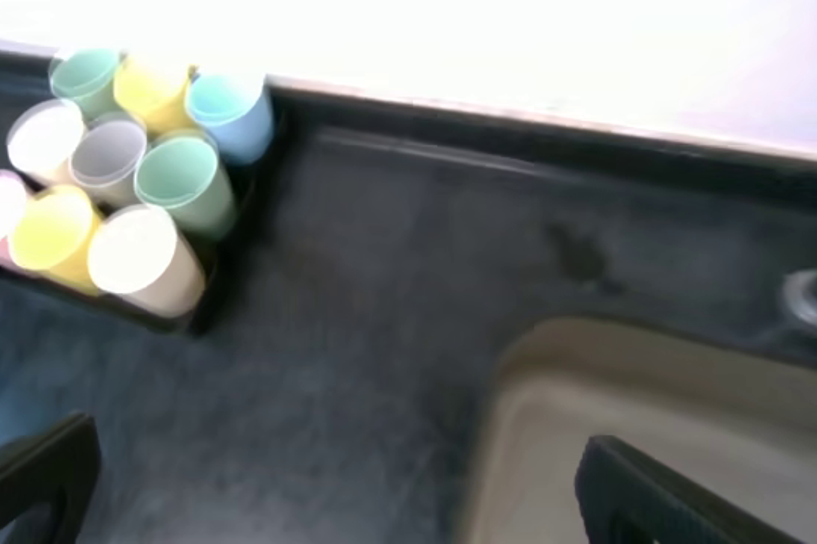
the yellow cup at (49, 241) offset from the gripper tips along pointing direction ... 32 cm
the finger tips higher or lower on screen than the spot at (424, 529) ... higher
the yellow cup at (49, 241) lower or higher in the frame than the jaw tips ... higher
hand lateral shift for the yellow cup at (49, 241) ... left 26 cm
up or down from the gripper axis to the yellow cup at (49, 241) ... down
